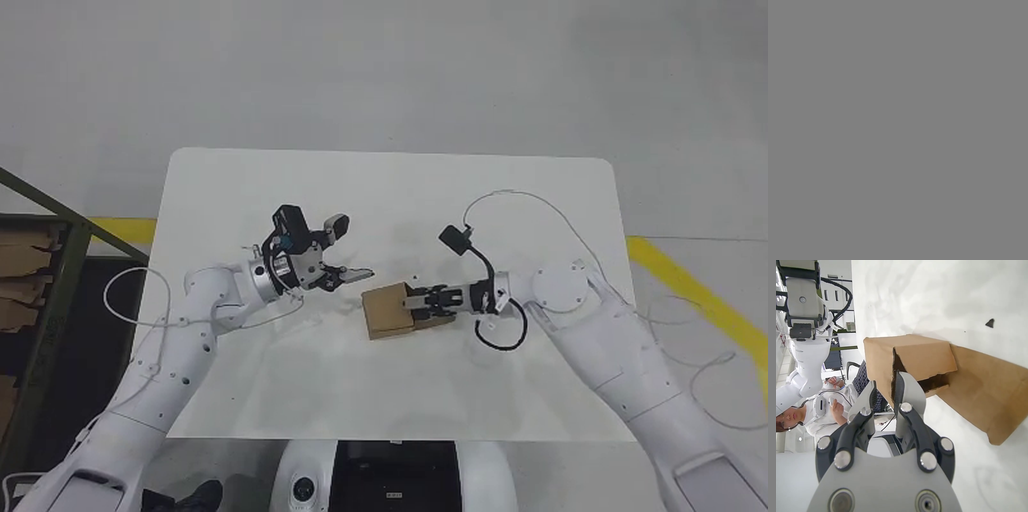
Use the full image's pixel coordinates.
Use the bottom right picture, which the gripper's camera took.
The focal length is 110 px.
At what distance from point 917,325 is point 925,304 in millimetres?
30

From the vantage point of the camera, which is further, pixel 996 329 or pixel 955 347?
pixel 955 347

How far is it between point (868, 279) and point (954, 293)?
0.881ft

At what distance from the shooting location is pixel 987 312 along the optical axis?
0.10 metres

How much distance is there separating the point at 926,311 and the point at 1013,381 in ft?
0.42

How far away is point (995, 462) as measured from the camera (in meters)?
0.13

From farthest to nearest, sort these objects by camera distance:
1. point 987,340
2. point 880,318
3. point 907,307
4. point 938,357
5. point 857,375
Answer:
point 857,375, point 880,318, point 907,307, point 938,357, point 987,340

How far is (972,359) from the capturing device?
0.395ft

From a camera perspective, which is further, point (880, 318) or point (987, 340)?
point (880, 318)

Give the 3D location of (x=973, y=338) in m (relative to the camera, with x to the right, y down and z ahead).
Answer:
(0.071, -0.047, 0.113)

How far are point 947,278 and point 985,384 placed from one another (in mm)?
119

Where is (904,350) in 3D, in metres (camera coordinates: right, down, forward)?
(0.003, -0.035, 0.109)

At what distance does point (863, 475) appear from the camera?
50 millimetres

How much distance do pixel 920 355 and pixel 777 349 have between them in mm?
6926

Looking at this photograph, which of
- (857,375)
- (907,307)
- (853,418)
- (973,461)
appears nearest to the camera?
(853,418)

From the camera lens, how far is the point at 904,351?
107 millimetres

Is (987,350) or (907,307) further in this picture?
(907,307)

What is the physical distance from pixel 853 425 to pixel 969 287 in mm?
155

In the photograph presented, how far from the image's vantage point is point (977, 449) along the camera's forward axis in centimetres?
14.3

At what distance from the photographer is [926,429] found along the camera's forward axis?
0.242 ft

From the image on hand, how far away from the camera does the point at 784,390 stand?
1.236ft

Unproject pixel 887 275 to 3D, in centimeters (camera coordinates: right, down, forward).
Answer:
(-2.6, -21.1, 19.3)

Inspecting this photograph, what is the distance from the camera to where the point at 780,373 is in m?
4.06
